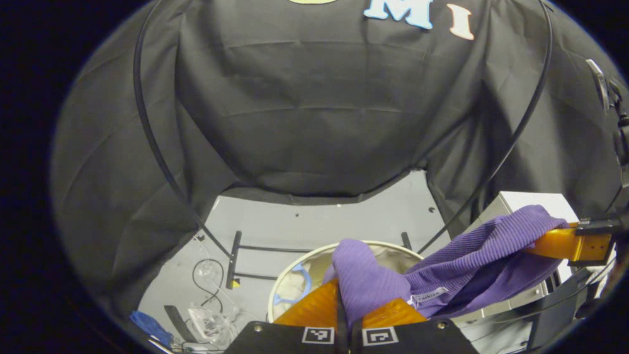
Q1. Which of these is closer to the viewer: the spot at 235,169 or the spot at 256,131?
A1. spot at 256,131

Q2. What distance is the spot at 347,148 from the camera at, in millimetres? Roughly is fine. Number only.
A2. 1030

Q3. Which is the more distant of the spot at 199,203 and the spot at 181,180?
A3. spot at 199,203

